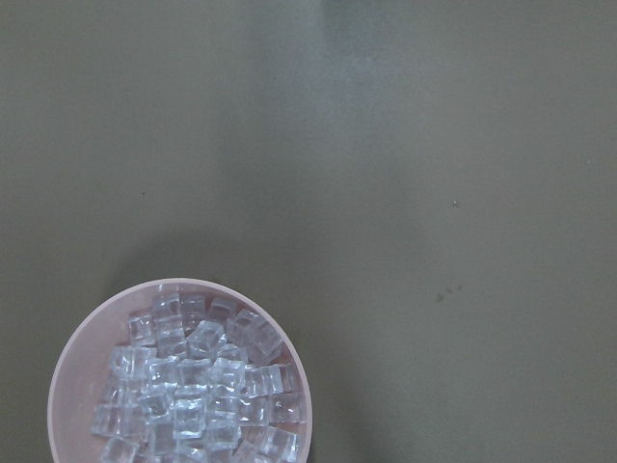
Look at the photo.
Panning which way, left or right, would bring the ice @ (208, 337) through the centre of the view before it exits?
=> left
If the picture stays fixed, which way must the frame move to put the ice in the centre, right or left?
=> left
To centre the pink bowl @ (80, 373) in the frame, would a right or left pan of the camera help?
=> left
